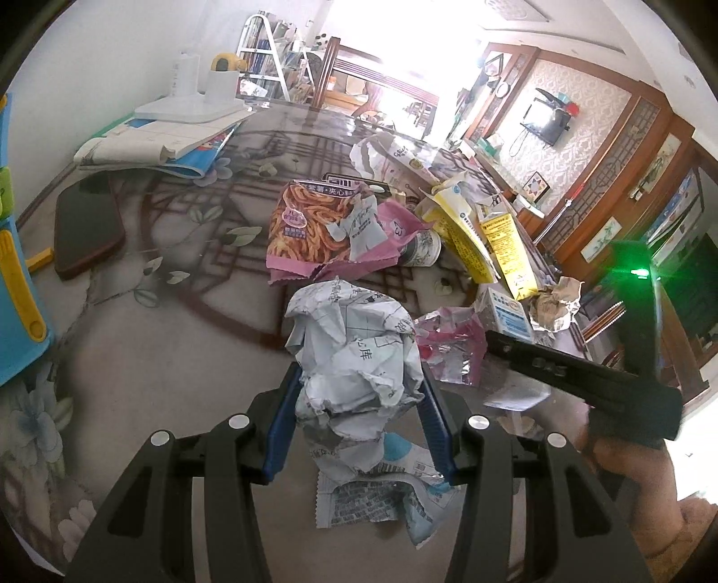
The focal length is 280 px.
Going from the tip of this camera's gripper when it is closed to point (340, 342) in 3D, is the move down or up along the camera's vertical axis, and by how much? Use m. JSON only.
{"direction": "up", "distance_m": 0.020}

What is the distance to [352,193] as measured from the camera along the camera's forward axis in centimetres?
20.6

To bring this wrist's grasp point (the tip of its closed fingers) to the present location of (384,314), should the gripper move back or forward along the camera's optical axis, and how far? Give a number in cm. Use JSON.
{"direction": "back", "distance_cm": 2.6}

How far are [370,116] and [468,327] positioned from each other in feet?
2.362

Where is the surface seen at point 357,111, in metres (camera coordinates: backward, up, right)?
(-0.644, 0.538, -0.005)

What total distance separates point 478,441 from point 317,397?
0.172ft

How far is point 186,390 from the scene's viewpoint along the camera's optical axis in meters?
0.143

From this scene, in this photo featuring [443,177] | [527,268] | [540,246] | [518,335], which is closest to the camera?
[518,335]

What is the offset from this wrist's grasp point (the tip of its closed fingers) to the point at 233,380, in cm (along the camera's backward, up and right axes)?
(-2.9, -1.6, -8.0)

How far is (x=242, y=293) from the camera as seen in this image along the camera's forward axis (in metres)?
0.200

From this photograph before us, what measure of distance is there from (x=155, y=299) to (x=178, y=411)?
0.089 metres

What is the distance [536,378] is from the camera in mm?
133

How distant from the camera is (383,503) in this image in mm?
128

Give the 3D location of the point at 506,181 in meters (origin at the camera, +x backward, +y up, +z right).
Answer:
(-2.525, 1.334, 1.631)

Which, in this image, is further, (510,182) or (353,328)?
(510,182)

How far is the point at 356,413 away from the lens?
3.50 inches

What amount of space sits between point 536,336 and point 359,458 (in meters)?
0.313

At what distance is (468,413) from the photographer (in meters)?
0.083

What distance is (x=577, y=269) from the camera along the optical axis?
1896 mm

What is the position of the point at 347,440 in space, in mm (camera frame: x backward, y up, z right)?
(-91, -50, -4)

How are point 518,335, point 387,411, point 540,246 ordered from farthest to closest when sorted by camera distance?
point 540,246, point 518,335, point 387,411

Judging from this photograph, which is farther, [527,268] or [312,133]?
[312,133]

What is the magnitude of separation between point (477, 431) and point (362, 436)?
0.127ft

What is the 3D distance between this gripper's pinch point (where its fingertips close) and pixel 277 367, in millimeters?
72

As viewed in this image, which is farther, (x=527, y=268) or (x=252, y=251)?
(x=527, y=268)

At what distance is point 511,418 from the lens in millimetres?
215

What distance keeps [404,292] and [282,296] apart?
116 millimetres
